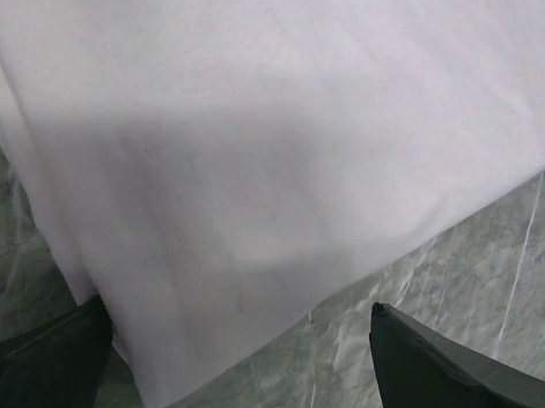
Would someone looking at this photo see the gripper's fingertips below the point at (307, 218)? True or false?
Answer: True.
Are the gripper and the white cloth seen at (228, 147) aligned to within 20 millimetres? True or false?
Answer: false
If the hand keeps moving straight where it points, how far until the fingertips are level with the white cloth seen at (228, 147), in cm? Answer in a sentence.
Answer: Projected onto the approach axis, the distance from the fingertips to the white cloth seen at (228, 147) comes to 3 centimetres.
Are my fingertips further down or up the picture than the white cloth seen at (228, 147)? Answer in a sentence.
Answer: The fingertips are further down in the picture.
